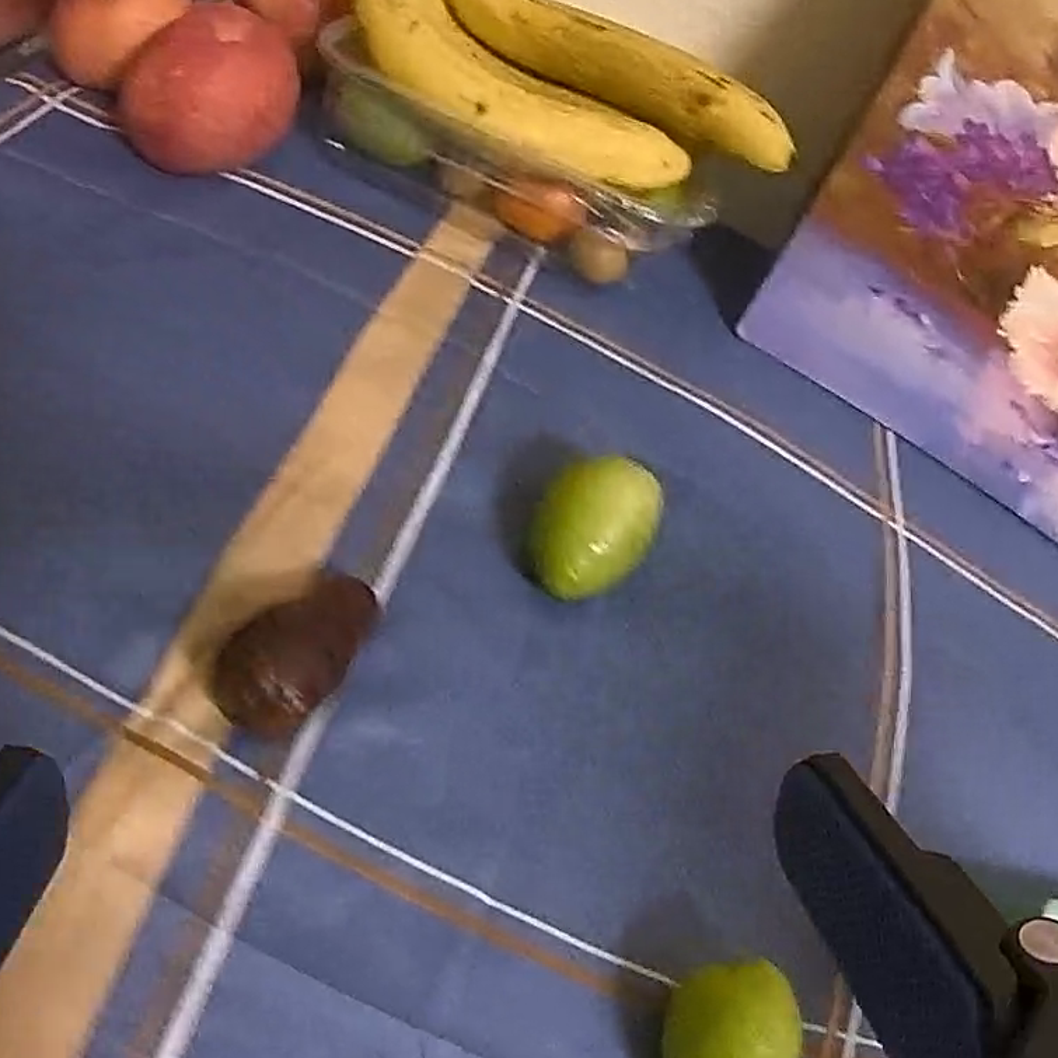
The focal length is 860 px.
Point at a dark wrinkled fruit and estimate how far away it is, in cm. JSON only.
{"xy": [297, 650], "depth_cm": 20.7}
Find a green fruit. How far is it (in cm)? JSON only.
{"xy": [733, 1018], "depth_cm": 17.8}
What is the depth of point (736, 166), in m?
0.420
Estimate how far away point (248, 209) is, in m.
0.332
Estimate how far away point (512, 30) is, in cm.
33.9
